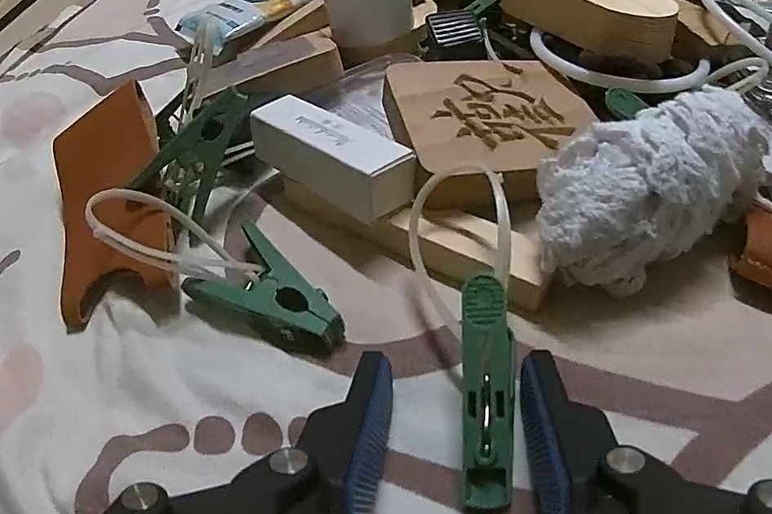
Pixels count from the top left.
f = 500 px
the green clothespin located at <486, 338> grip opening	0.01 m
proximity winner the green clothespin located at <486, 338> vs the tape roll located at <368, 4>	the green clothespin
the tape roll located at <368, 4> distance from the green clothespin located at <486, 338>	0.18 m
